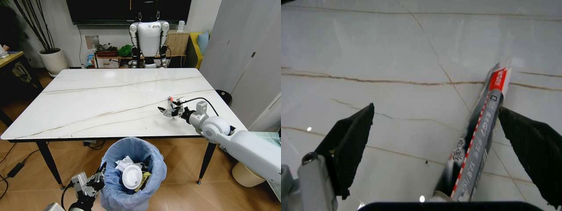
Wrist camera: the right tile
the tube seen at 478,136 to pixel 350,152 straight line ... 11cm.
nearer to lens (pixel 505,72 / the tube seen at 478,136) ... The tube seen at 478,136.
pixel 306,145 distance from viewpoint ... 18cm.
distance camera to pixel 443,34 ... 35cm.
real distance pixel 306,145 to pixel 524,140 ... 24cm.
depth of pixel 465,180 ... 12cm.
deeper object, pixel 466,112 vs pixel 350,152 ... Pixel 466,112.
